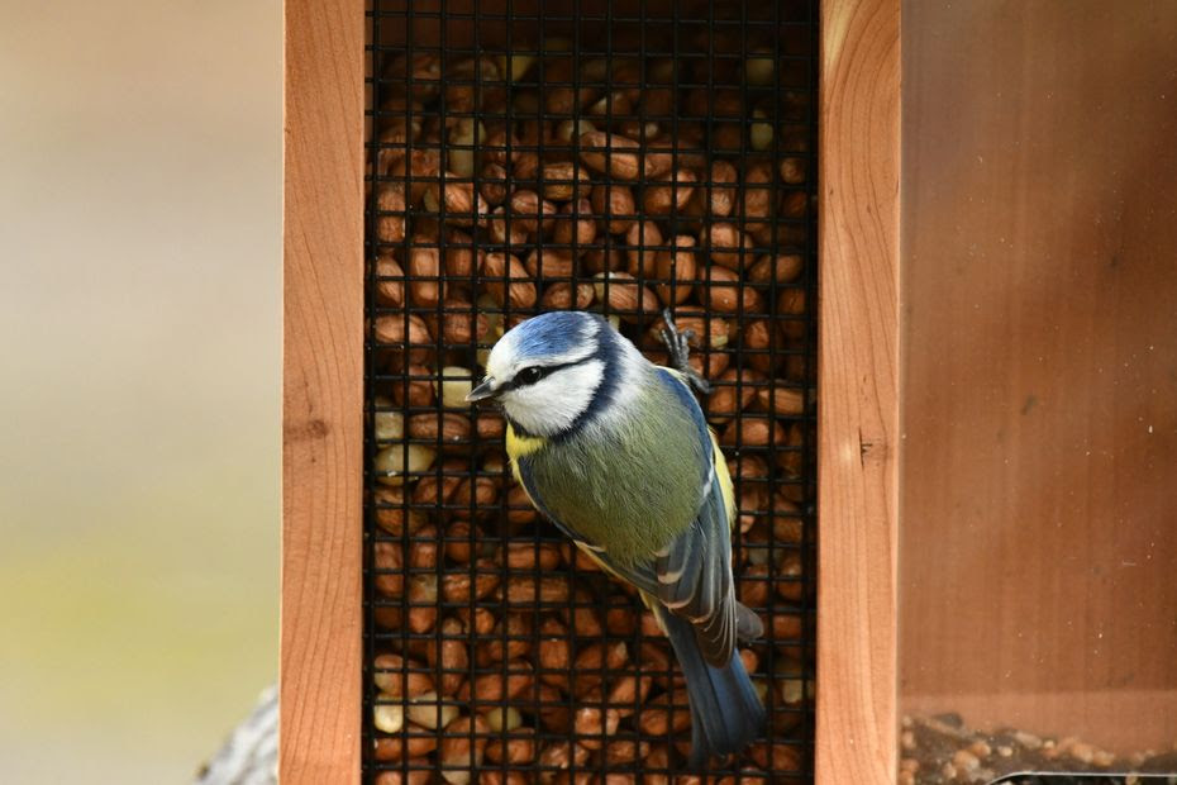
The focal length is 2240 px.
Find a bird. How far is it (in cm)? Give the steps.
Position in the image: (634, 493)
Edge pixels: (543, 314), (756, 736)
Size in the image = √((756 - 543)² + (736 - 314)²) = 473 px
Actual size ≈ 11.0 cm
Depth = focal length × actual size / size in the image = 2240 × 11.0 / 473 = 52.1 cm
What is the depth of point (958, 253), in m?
0.556
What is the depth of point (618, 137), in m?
0.539
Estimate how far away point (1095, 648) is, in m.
0.565
